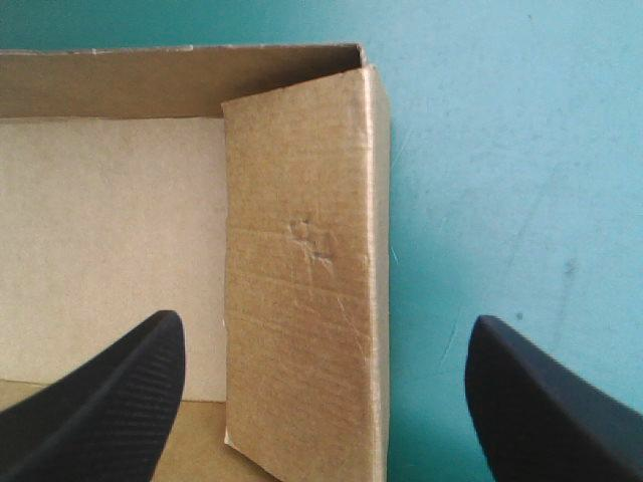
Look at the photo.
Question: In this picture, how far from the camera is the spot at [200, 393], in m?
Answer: around 0.298 meters

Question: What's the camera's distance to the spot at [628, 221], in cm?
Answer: around 27.1 centimeters

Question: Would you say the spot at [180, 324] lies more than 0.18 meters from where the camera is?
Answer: no

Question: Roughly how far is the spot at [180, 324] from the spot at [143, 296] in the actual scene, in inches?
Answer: around 8.0 inches

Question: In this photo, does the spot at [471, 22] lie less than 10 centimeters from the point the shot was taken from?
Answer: no

